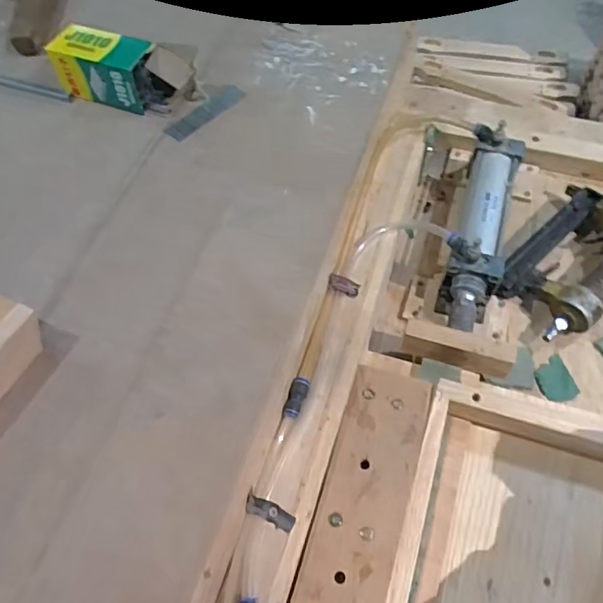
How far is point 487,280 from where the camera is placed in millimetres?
595

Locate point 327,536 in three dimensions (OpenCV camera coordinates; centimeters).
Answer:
(2.3, 20.9, 46.6)

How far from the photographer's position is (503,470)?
1.764 feet

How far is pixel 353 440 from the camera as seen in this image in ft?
1.663

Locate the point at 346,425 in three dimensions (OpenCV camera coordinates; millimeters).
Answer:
(45, 123, 514)

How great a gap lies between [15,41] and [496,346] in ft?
2.286

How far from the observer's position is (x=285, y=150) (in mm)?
581

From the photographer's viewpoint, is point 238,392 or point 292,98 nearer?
point 238,392

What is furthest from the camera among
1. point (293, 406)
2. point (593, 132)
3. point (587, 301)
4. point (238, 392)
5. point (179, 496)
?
point (593, 132)

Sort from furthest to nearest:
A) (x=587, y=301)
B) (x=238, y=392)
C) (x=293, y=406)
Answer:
1. (x=587, y=301)
2. (x=293, y=406)
3. (x=238, y=392)

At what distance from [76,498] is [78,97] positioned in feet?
1.566

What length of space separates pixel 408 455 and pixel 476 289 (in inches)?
8.27

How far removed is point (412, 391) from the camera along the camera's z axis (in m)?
0.528

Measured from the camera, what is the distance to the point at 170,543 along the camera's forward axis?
39.0 cm

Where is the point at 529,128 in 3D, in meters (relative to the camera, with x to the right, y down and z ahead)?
(0.340, -0.258, 0.778)

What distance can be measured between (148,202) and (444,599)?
0.483 meters

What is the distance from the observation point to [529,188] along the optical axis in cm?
72.5

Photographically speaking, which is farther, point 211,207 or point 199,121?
point 199,121

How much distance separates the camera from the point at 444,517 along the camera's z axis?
0.513 meters

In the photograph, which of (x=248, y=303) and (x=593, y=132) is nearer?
(x=248, y=303)

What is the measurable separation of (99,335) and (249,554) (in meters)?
0.234

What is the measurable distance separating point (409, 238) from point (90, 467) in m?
0.478

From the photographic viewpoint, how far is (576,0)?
2072mm
